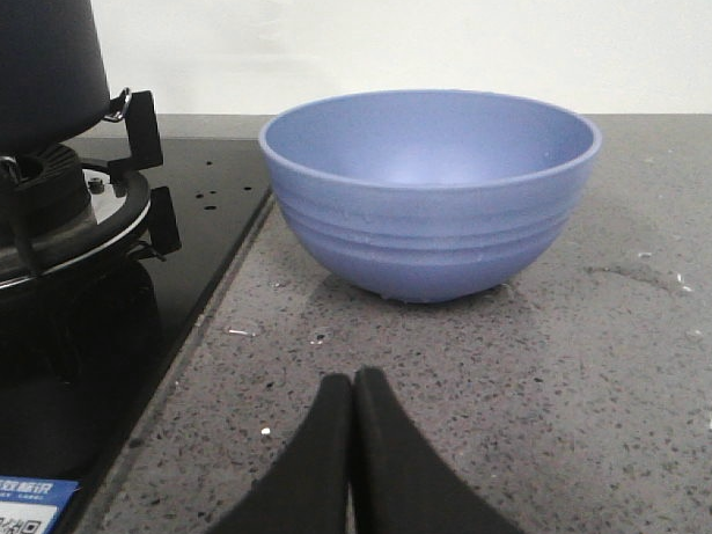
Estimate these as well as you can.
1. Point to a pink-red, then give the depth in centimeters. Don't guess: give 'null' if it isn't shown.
null
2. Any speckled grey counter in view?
yes
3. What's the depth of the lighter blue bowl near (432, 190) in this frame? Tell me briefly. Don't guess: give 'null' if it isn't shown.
That's 18.7 centimeters.
